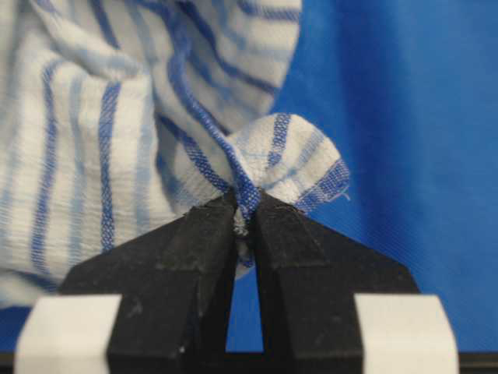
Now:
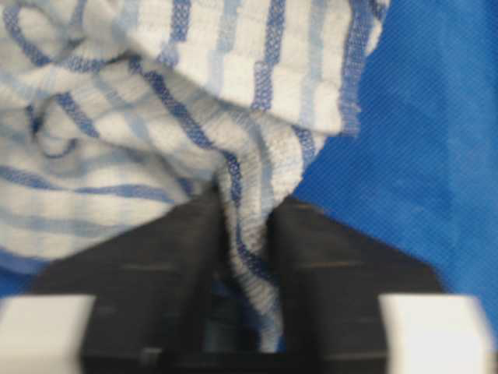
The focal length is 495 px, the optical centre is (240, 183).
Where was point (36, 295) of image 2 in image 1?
moved
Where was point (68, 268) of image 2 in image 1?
on the gripper
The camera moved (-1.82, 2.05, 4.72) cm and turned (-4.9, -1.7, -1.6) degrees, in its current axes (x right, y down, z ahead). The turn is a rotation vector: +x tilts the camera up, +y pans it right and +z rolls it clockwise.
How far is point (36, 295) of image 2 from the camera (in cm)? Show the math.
Same point in image 1: it moved, so can't triangulate
Depth by eye: about 9.2 cm
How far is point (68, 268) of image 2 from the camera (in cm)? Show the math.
Same point in image 1: it moves with the camera, so can't triangulate
Depth by eye: about 9.9 cm
